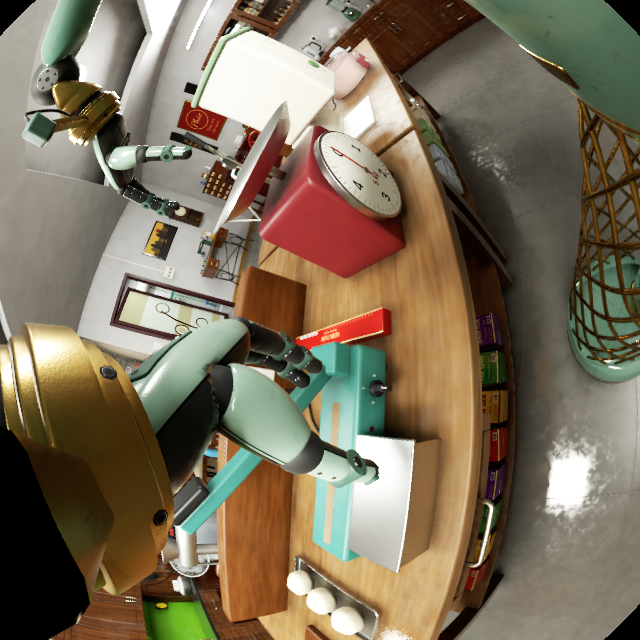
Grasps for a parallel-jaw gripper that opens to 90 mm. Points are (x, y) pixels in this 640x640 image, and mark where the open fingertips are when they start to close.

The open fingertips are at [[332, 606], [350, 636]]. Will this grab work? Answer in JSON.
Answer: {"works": false, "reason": "misses"}

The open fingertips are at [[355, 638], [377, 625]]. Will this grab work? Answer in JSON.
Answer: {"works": false, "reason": "misses"}

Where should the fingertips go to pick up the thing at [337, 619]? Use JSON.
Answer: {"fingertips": [[342, 603], [362, 634]]}

